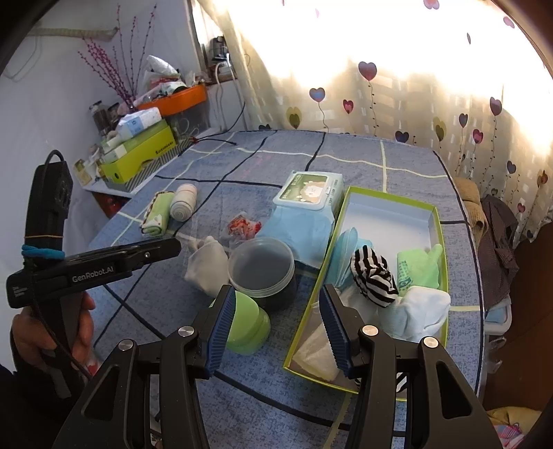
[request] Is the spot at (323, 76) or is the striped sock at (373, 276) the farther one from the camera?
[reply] The spot at (323, 76)
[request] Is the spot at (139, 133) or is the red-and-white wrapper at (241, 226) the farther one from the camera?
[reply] The spot at (139, 133)
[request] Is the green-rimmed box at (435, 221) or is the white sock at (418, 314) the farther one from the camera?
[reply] The green-rimmed box
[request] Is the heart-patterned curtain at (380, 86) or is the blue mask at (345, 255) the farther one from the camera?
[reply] The heart-patterned curtain
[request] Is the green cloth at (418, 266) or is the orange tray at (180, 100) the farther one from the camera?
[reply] The orange tray
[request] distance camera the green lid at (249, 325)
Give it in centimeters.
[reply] 17 cm
